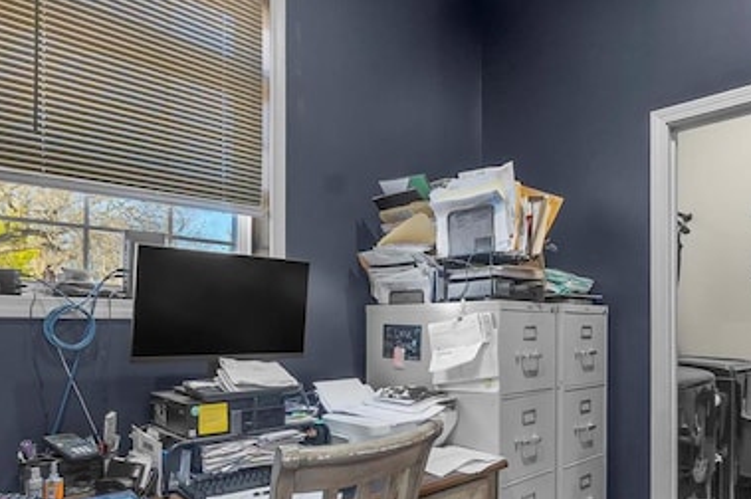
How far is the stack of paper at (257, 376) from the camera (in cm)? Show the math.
Edges: (215, 380), (297, 380)
True size ≈ 26.8 cm
Size in pixels = 297 − 215 = 82 px
Focal length ≈ 590 px
Distance = focal length × true size ÷ size in pixels = 590 × 26.8 ÷ 82 = 192.8 cm
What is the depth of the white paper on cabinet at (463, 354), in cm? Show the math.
Edges: (465, 313), (465, 384)
True size ≈ 25.1 cm
Size in pixels = 384 − 313 = 71 px
Distance = focal length × true size ÷ size in pixels = 590 × 25.1 ÷ 71 = 208.6 cm
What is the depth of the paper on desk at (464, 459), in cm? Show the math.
Edges: (425, 468), (503, 459)
True size ≈ 26.1 cm
Size in pixels = √((503 − 425)² + (468 − 459)²) = 79 px
Distance = focal length × true size ÷ size in pixels = 590 × 26.1 ÷ 79 = 194.9 cm
